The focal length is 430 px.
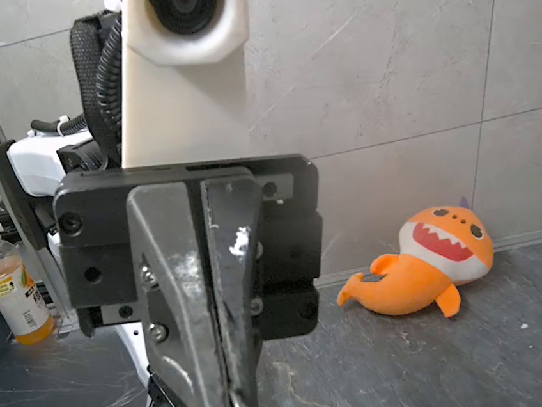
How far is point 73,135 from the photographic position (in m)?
0.44

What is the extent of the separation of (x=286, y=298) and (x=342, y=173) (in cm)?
57.1

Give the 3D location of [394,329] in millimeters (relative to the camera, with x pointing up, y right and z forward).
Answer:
(-169, 169, 621)

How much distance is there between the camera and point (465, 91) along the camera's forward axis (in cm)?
70.4

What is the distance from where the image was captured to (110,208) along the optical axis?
0.468ft

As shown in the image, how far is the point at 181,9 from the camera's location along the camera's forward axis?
123mm

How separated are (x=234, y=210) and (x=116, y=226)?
0.04m

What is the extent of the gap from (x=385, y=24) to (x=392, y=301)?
36.7 centimetres

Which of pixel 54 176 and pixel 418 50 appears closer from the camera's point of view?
pixel 54 176

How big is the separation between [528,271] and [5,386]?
81.3 cm

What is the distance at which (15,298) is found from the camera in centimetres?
64.1

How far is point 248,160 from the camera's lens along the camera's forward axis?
174 mm

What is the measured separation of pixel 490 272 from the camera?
693mm

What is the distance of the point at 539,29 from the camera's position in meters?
0.68

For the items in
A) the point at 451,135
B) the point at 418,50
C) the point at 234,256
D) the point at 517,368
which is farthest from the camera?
the point at 451,135

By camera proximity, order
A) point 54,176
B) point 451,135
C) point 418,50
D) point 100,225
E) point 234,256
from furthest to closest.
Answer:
point 451,135
point 418,50
point 54,176
point 100,225
point 234,256

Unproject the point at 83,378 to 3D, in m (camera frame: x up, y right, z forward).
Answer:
(-0.247, -0.284, 0.606)

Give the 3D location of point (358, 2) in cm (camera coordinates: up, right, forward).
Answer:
(25.7, 11.5, 62.5)

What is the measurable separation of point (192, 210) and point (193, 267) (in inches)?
0.87

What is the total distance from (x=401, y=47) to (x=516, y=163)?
29.0 centimetres

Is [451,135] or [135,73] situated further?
[451,135]

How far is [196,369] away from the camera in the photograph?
0.10 m

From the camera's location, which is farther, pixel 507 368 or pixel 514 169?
pixel 514 169
